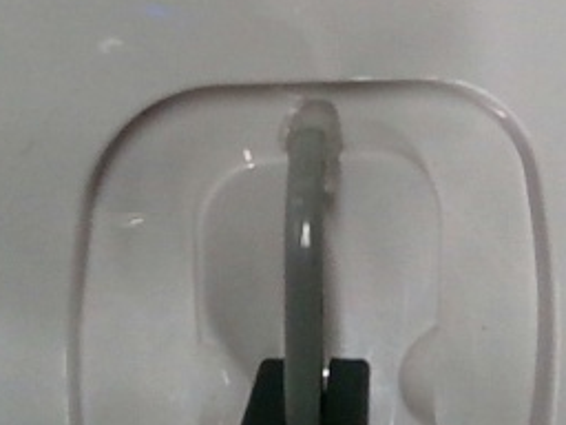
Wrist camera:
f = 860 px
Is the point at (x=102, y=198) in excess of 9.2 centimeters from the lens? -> Yes
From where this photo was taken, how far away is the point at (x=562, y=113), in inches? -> Approximately 6.3 inches
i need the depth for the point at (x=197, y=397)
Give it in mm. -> Approximately 171 millimeters
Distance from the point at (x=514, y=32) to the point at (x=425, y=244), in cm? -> Approximately 4.4 centimeters
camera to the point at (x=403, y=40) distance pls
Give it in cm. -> Approximately 15.8 centimeters
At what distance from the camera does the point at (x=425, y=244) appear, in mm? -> Approximately 164 millimeters
